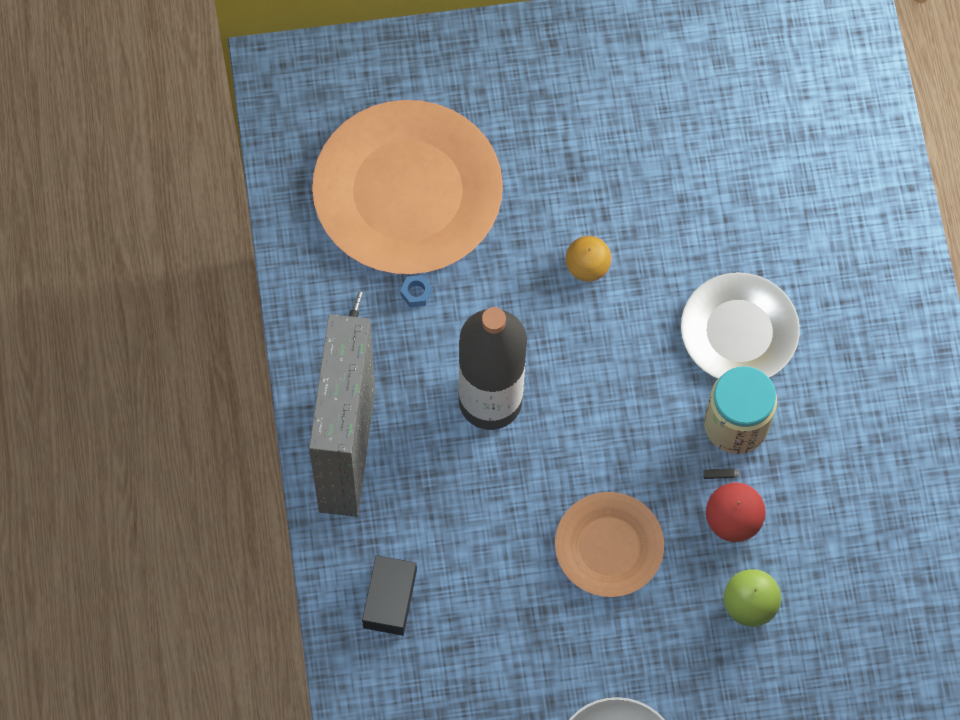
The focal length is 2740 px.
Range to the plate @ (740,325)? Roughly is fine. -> 13 feet
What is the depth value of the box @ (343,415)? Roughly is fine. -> 11 feet
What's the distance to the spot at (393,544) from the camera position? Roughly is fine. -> 12 feet
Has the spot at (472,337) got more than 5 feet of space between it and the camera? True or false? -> true
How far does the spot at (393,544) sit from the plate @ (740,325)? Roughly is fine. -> 2 feet
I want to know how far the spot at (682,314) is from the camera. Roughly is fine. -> 12 feet
